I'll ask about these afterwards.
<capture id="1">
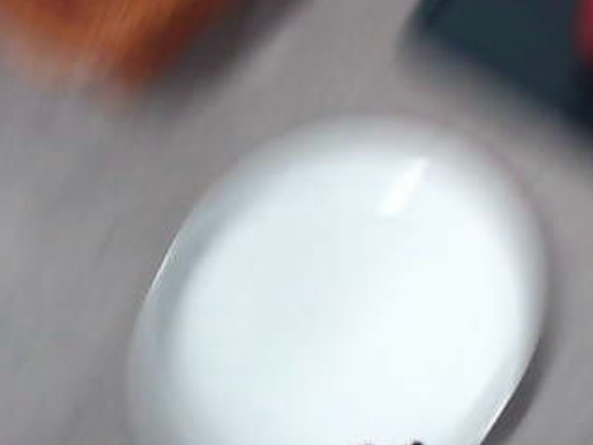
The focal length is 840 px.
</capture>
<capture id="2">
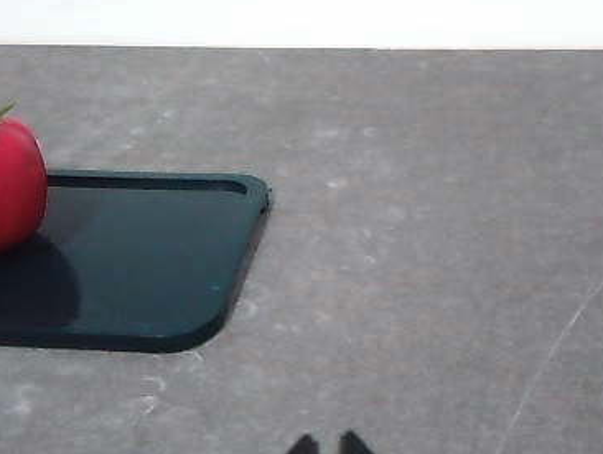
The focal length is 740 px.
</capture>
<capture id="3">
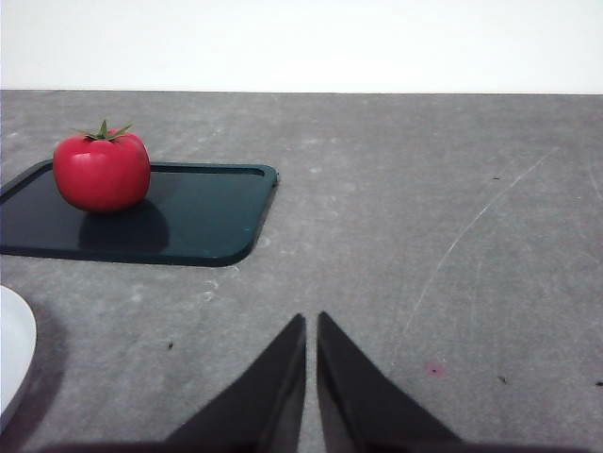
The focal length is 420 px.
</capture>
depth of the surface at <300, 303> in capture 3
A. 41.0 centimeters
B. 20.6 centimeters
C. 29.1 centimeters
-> C.
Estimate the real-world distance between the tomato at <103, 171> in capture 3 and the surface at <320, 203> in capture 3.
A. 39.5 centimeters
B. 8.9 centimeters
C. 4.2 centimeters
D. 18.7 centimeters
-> D.
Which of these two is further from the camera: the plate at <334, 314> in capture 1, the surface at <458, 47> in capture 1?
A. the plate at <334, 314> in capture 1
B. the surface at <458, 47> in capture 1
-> B.
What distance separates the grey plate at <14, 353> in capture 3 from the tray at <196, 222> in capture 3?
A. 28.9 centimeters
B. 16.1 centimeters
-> B.
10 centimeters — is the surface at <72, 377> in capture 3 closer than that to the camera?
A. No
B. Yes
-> A.
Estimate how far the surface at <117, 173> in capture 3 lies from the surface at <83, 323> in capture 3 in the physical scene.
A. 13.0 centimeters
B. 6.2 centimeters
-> A.
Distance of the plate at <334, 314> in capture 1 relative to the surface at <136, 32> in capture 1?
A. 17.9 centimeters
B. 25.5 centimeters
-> A.
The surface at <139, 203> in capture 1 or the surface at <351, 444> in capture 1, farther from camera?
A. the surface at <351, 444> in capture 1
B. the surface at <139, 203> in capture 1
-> B.
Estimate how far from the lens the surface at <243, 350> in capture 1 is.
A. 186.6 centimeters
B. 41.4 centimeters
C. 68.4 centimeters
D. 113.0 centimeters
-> B.
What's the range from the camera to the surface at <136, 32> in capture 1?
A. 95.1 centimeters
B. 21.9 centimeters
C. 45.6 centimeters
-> C.
